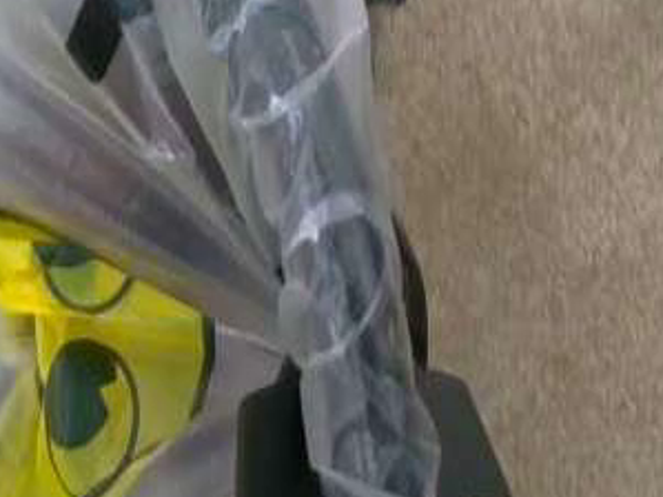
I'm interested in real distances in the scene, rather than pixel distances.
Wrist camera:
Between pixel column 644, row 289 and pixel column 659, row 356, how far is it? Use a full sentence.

The distance separating pixel column 659, row 356 and pixel column 644, row 289 is roughly 0.029 meters.

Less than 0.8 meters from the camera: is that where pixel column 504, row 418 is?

Yes.

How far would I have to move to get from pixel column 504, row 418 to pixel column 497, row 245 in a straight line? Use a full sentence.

A string stretched from pixel column 504, row 418 to pixel column 497, row 245 would measure 0.077 meters.

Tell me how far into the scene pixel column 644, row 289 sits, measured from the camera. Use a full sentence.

Pixel column 644, row 289 has a depth from the camera of 0.403 meters.

